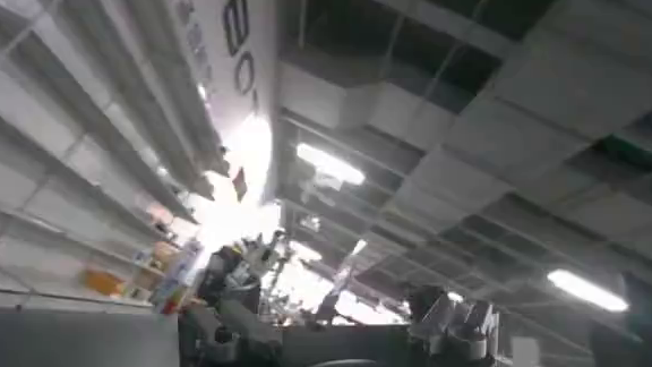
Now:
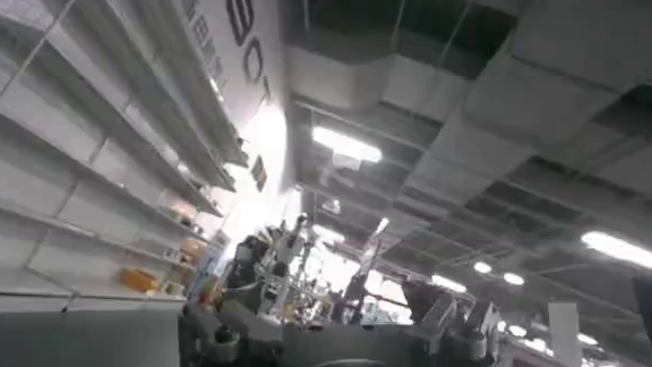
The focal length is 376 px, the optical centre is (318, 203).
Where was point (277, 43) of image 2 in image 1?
[270, 58]
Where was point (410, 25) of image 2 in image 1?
[401, 56]
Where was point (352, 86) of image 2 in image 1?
[340, 108]
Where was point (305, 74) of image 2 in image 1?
[295, 91]
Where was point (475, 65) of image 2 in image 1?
[460, 100]
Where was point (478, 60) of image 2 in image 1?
[463, 96]
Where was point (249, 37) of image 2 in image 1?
[242, 50]
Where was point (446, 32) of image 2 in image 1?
[435, 66]
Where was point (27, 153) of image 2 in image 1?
out of view
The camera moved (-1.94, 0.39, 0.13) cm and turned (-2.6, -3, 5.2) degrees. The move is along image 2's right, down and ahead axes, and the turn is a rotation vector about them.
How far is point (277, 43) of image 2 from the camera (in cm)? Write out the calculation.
In image 1: (270, 58)
Lens distortion: small
Corrected for the turn = (270, 58) rotated by (2.6, 3, -5.2) degrees = (275, 43)
Shift in x = 275 - 277 = -2 px, too small to triangulate
Estimated depth ~ 448.0 cm
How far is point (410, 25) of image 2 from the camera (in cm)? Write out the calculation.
In image 1: (401, 56)
Lens distortion: small
Corrected for the turn = (401, 56) rotated by (2.6, 3, -5.2) degrees = (409, 26)
Shift in x = 409 - 410 = -1 px, too small to triangulate
Estimated depth ~ 408.1 cm
